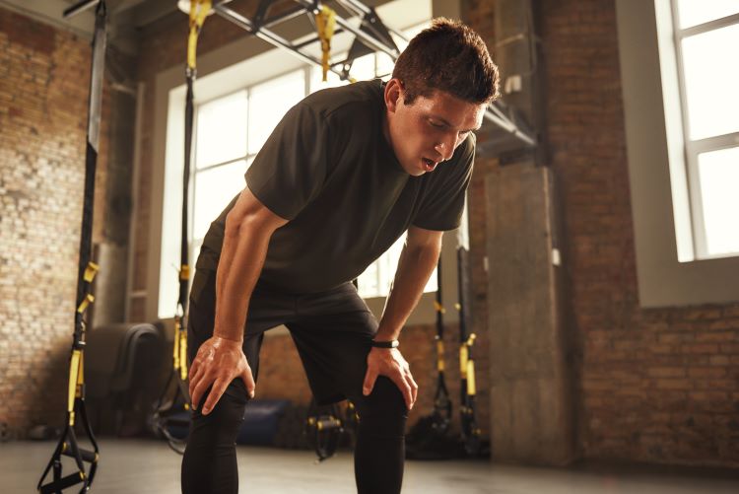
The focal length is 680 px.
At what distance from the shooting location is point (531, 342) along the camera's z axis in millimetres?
4996

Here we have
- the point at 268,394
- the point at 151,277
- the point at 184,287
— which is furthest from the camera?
the point at 151,277

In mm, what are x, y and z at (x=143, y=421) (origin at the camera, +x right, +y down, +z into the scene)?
(-2533, 1953, 7621)

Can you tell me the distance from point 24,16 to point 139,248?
3009 mm

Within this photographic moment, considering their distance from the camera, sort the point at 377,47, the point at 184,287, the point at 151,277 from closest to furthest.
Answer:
1. the point at 184,287
2. the point at 377,47
3. the point at 151,277

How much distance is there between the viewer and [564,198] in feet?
17.6

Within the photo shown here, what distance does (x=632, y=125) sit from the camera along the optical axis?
16.8ft

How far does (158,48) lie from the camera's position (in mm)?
8852

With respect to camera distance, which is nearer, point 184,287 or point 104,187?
point 184,287

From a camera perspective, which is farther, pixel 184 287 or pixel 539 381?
pixel 539 381

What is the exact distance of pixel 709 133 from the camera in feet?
16.7

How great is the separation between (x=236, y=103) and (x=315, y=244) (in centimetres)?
709

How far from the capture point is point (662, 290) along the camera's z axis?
482cm

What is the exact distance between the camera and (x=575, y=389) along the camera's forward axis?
16.8 ft

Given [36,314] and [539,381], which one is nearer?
[539,381]

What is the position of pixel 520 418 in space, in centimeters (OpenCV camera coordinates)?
(110, 125, 496)

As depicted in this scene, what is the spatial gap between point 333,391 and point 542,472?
9.78 ft

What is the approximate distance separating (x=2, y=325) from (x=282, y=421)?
11.2 ft

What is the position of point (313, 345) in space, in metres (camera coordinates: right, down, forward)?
(-0.16, 0.28, 1.91)

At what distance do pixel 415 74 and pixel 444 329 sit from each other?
4513 millimetres

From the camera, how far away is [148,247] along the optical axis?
840 centimetres

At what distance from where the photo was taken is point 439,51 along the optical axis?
1.50 m

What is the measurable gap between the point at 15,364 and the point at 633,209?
652 cm
